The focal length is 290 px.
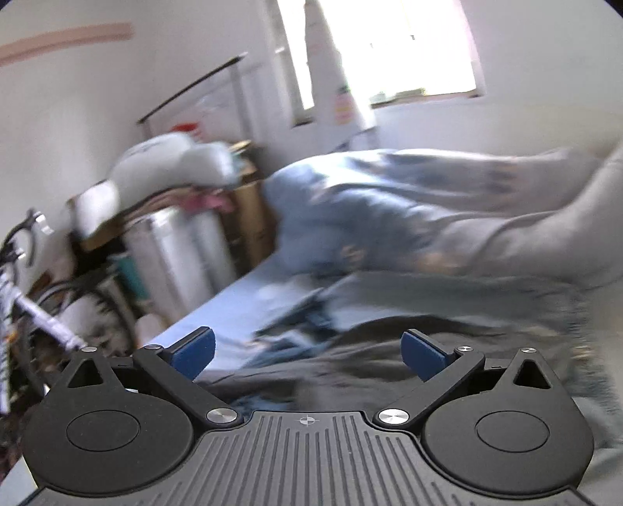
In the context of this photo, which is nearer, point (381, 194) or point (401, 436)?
point (401, 436)

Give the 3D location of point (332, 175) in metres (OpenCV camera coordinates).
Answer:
(0.075, -0.250, 0.837)

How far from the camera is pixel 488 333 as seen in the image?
1.514 feet

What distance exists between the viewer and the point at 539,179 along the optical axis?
0.582m

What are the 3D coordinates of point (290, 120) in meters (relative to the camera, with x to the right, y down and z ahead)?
(-0.080, -0.699, 1.346)

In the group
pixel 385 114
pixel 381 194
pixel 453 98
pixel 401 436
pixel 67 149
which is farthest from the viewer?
pixel 67 149

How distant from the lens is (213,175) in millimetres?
1015

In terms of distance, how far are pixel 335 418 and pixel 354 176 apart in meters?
0.812

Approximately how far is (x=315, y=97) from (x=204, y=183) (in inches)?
23.11

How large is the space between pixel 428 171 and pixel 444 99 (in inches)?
19.34

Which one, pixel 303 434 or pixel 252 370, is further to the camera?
pixel 252 370

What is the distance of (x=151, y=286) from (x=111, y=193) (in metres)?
0.452

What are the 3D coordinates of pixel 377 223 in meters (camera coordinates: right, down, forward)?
(0.168, -0.091, 0.691)

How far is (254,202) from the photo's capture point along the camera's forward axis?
1.378 metres

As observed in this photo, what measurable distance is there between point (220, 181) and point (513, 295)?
38.40 inches

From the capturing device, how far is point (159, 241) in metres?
1.005

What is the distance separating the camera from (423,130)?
104.4 centimetres

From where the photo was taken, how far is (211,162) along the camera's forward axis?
100.2 cm

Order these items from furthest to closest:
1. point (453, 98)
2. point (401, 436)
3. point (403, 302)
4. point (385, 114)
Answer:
point (385, 114) → point (453, 98) → point (403, 302) → point (401, 436)

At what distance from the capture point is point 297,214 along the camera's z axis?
0.895 metres

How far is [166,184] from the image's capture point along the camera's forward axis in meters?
1.077

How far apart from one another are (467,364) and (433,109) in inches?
47.19

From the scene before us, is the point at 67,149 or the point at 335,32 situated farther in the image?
the point at 67,149
